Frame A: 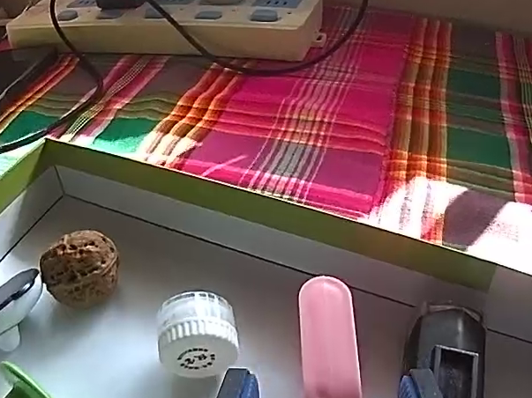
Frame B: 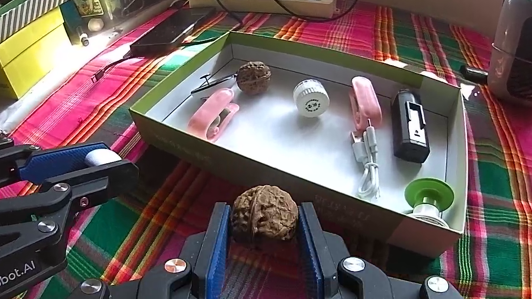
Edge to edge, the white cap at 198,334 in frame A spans 1 inch.
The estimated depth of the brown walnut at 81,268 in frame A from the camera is 7 inches.
